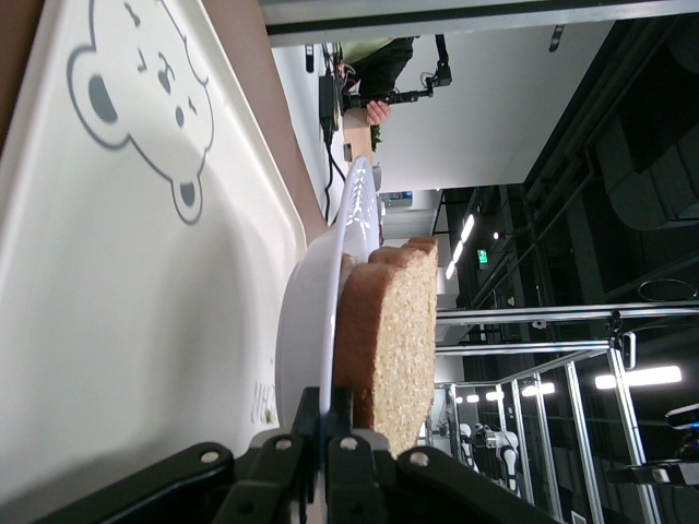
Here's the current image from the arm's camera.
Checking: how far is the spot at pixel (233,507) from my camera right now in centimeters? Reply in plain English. 8.8 centimeters.
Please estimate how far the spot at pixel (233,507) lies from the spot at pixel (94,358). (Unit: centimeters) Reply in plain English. The distance is about 8.6 centimeters.
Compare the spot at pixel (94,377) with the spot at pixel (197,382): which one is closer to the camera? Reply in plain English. Should be the spot at pixel (94,377).
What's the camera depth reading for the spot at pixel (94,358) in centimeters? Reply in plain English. Its depth is about 14.4 centimeters.
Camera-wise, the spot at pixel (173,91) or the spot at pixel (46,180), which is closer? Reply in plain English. The closer one is the spot at pixel (46,180).
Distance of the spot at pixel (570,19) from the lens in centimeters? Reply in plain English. I'd estimate 32.9 centimeters.
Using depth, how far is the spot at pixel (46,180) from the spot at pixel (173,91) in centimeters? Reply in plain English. approx 10.6 centimeters
